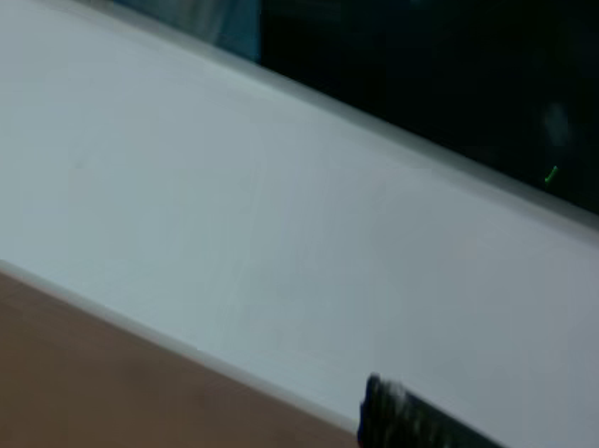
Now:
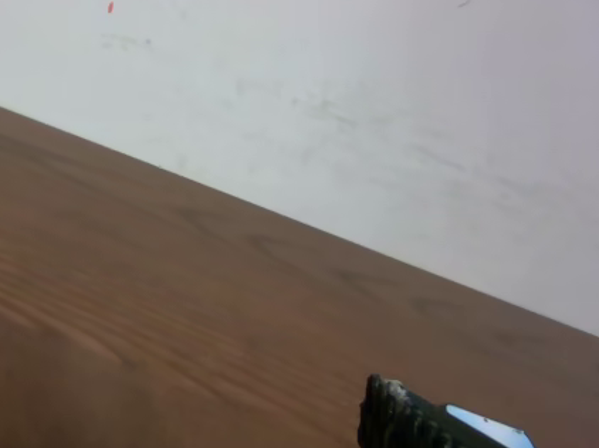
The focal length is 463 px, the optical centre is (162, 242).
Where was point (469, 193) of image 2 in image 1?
[392, 356]
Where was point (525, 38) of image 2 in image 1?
[424, 229]
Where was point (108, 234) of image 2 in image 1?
[52, 385]
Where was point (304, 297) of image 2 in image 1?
out of view
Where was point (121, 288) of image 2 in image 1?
[59, 446]
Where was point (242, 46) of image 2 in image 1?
[191, 213]
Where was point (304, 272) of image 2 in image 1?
[242, 430]
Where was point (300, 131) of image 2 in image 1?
[241, 289]
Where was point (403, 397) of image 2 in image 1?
on the gripper
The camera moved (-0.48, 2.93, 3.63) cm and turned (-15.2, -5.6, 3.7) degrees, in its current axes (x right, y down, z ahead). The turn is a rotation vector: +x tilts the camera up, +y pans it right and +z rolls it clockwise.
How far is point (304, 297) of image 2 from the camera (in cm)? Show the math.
In image 1: out of view, so can't triangulate
Estimated depth: about 47.1 cm
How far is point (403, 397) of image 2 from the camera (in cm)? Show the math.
In image 1: it moves with the camera, so can't triangulate
Estimated depth: about 8.9 cm
